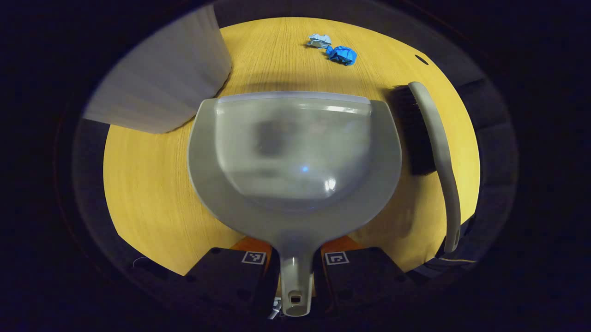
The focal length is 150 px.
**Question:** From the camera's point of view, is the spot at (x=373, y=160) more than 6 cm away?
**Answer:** yes

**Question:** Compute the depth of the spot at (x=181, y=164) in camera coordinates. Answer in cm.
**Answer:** It's roughly 14.9 cm from the lens.

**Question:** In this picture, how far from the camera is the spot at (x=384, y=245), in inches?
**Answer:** It's about 5.8 in away.

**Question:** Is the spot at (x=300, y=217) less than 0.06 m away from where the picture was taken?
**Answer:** no

